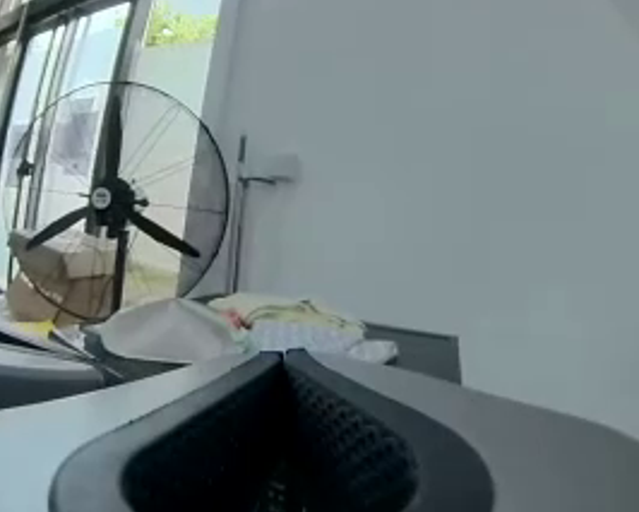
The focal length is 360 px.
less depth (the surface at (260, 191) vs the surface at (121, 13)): The surface at (260, 191).
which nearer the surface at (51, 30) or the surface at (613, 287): The surface at (613, 287).
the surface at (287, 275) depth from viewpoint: 114.3 centimetres.
